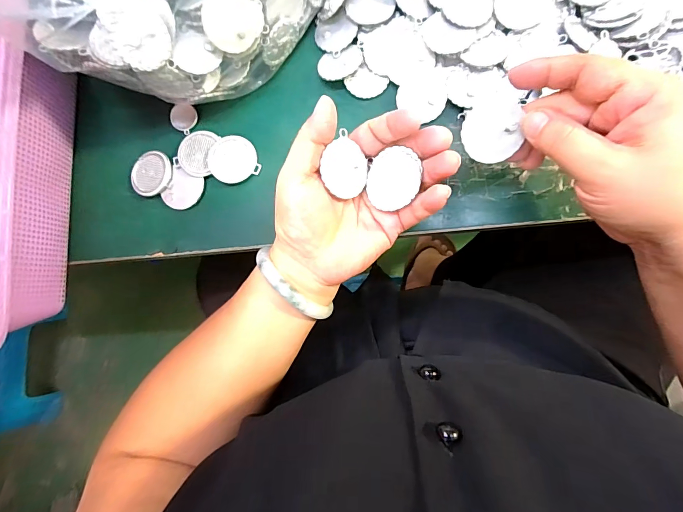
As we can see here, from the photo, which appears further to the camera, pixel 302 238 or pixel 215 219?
pixel 215 219

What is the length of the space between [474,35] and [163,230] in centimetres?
29.1

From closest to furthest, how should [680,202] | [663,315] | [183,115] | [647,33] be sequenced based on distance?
[680,202]
[663,315]
[647,33]
[183,115]

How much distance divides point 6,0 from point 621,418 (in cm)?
45.1

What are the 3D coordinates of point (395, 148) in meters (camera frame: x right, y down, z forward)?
(0.036, -0.072, 0.236)

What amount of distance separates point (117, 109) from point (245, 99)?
0.120m

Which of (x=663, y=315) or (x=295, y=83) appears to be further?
(x=295, y=83)

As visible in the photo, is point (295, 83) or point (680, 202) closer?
point (680, 202)

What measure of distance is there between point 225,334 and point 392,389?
12.3cm

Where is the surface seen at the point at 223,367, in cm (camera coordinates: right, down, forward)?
(-8.1, 7.7, 24.4)

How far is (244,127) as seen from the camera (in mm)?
307

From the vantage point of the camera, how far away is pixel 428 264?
0.686m

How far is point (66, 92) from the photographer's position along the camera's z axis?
31.2 cm

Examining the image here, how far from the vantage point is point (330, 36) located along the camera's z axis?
296 millimetres

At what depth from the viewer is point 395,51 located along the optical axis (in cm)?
28.2

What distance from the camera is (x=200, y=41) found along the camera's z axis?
25.2 cm

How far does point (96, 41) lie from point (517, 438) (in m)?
0.346

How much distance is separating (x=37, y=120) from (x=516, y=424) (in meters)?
0.385

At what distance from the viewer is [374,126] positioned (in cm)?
23.4

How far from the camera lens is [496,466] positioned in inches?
5.49

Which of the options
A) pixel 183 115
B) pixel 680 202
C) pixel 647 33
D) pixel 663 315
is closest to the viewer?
pixel 680 202

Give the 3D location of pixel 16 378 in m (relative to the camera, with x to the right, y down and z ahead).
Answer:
(-0.902, 0.341, 0.985)

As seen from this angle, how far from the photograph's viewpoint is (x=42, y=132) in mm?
285
